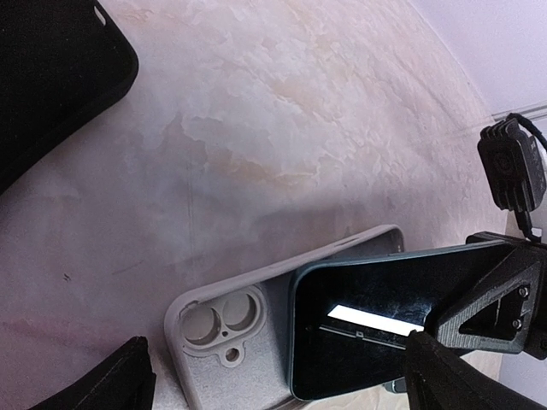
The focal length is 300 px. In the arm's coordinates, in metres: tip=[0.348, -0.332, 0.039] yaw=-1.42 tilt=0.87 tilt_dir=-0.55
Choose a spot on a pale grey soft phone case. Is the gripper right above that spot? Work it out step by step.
Pale grey soft phone case: at (265, 295)
Spot straight below the gripper: (231, 336)
Error right in the image ≈ 0.018 m
Error up in the image ≈ 0.017 m
Image right, in the arm's axes = (cos(yaw), sin(yaw)) = (cos(-1.42), sin(-1.42)) = (0.150, -0.989)
Image up, in the arm's axes = (-sin(yaw), cos(yaw)) = (0.989, 0.150)
Move = error right × image right + error up × image up = 0.018 × (0.150, -0.989) + 0.017 × (0.989, 0.150) = (0.020, -0.015) m
Target = tip + move = (0.348, -0.332) + (0.020, -0.015) = (0.368, -0.347) m
Distance to move = √(0.020² + (-0.015)²) = 0.025 m
Lined up (within 0.02 m)? 0.025 ≥ 0.02, so no
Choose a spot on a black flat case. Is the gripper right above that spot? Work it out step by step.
Black flat case: at (51, 77)
Spot straight below the gripper: (231, 336)
Error right in the image ≈ -0.083 m
Error up in the image ≈ 0.095 m
Image right, in the arm's axes = (cos(yaw), sin(yaw)) = (cos(-1.42), sin(-1.42)) = (0.150, -0.989)
Image up, in the arm's axes = (-sin(yaw), cos(yaw)) = (0.989, 0.150)
Move = error right × image right + error up × image up = -0.083 × (0.150, -0.989) + 0.095 × (0.989, 0.150) = (0.082, 0.096) m
Target = tip + move = (0.348, -0.332) + (0.082, 0.096) = (0.430, -0.236) m
Distance to move = √(0.082² + 0.096²) = 0.126 m
Lined up (within 0.02 m)? 0.126 ≥ 0.02, so no
